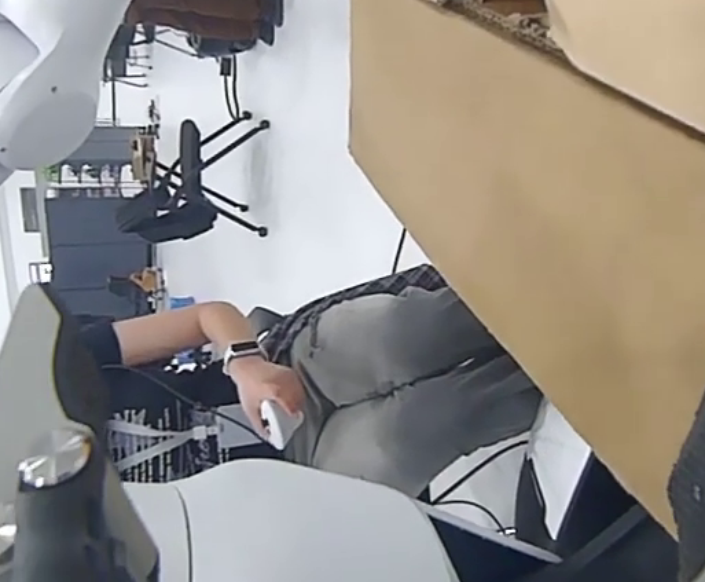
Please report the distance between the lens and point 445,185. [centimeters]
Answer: 29 cm, roughly.
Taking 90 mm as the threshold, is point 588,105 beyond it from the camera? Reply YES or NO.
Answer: YES
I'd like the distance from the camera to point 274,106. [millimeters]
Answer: Around 3288 mm.
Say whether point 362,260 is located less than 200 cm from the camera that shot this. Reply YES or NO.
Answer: NO
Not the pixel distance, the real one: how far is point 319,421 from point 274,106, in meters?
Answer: Around 2.49 m, point to point.
